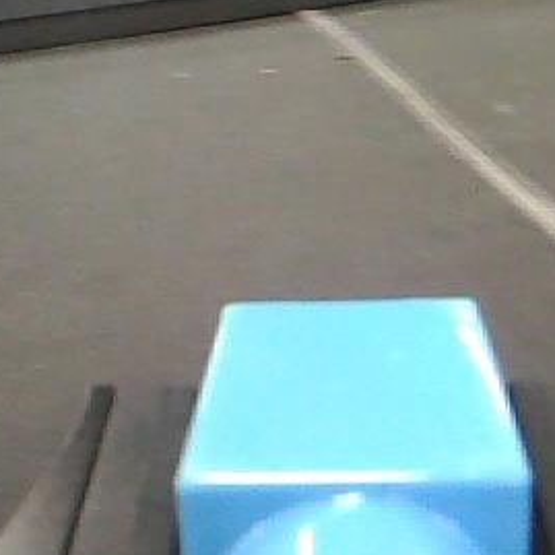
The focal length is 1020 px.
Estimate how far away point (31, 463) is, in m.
0.547
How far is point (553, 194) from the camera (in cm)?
78.6
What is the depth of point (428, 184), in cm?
81.3
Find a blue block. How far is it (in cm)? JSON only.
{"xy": [355, 487], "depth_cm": 8.7}
